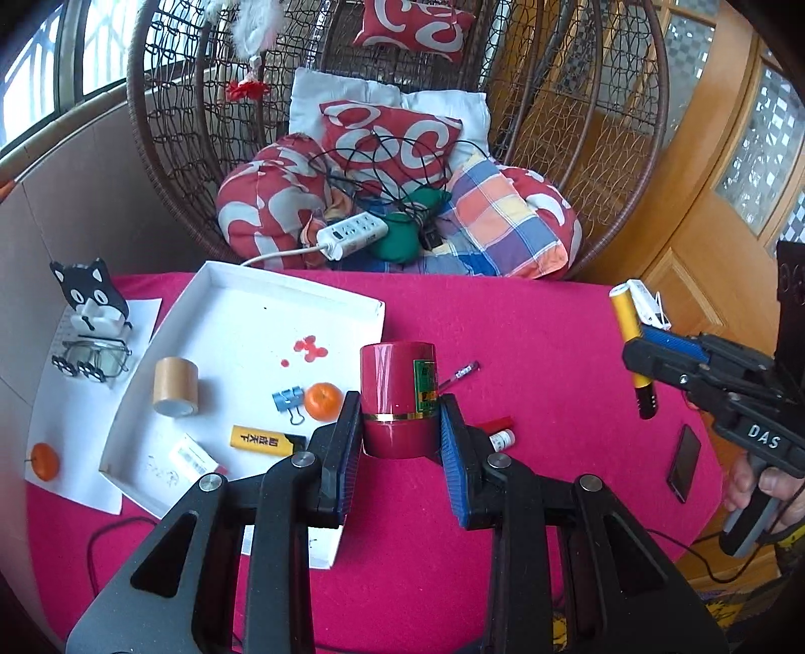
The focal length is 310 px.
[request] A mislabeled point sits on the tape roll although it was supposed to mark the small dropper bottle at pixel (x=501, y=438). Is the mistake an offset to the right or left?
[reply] Left.
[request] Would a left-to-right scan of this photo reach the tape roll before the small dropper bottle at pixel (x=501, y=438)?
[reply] Yes.
